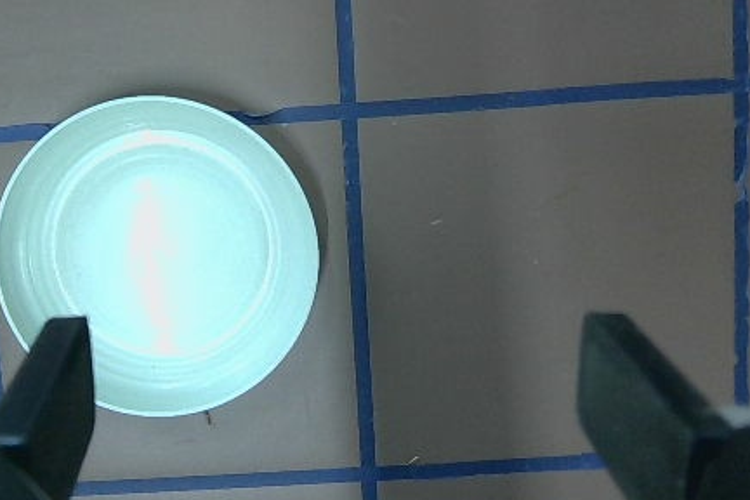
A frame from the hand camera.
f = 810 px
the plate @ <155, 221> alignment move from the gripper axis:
9 centimeters left, then 9 centimeters down
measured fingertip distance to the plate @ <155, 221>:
36 centimeters
